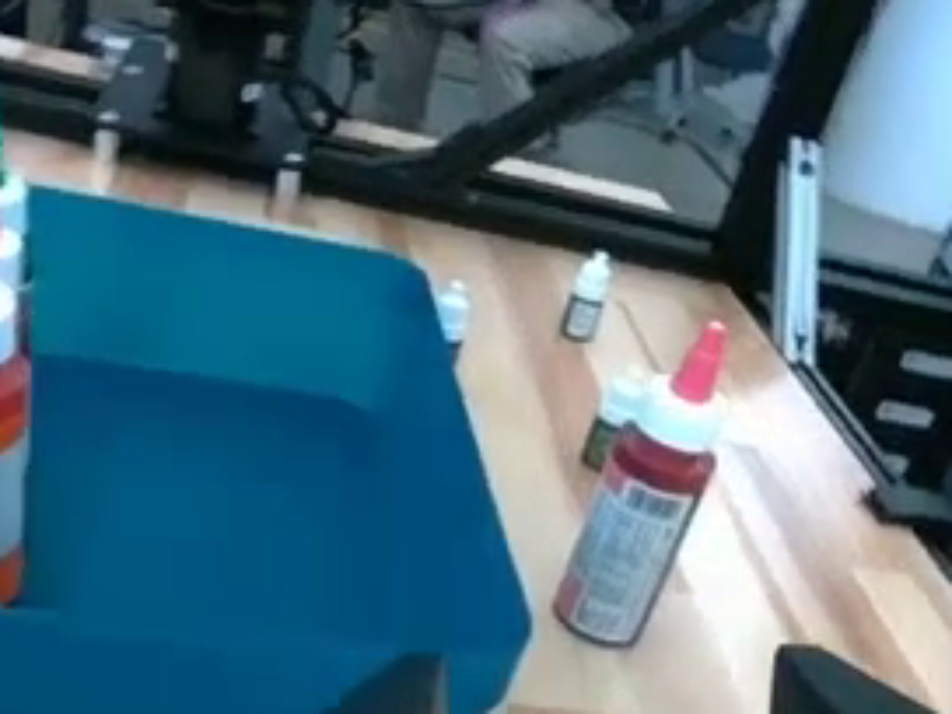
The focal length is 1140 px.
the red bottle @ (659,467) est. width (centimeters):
3.4
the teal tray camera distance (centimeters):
42.1
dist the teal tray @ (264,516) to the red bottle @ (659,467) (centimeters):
14.9
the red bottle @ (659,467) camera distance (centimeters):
37.3
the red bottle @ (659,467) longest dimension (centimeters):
11.9
